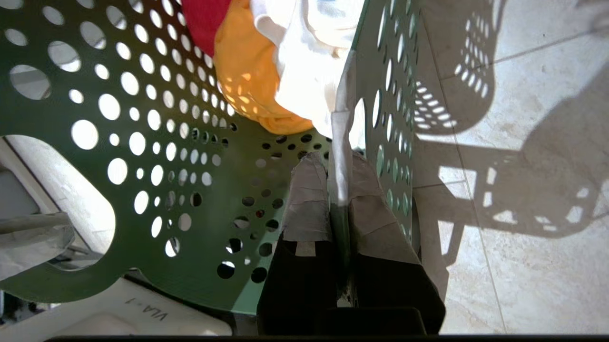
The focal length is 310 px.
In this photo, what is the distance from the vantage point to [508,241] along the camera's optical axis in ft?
1.930

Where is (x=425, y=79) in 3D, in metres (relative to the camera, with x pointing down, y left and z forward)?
(-0.162, -0.207, 0.536)

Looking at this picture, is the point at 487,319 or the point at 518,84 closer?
the point at 518,84

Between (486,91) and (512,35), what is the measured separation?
87 mm

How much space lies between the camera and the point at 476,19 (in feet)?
1.530

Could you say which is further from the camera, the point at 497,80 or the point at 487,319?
the point at 487,319

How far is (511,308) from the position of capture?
2.123 feet

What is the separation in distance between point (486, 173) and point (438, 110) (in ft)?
0.479

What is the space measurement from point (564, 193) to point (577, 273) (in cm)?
16.6

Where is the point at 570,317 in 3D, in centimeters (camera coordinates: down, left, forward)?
(28.5, -51.4, 59.5)

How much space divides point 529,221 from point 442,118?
246mm

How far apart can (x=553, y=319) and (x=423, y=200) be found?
1.137ft

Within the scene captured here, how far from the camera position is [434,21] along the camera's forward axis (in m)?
0.492

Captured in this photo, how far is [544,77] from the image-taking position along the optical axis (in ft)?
1.512

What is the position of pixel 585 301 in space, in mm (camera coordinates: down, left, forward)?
(243, -519, 568)

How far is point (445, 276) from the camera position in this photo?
0.693 meters

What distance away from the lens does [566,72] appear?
44.7 centimetres

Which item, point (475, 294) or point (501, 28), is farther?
point (475, 294)

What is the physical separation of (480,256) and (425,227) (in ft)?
0.395

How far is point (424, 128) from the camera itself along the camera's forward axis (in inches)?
22.73

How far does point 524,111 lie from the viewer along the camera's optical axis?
1.611 feet
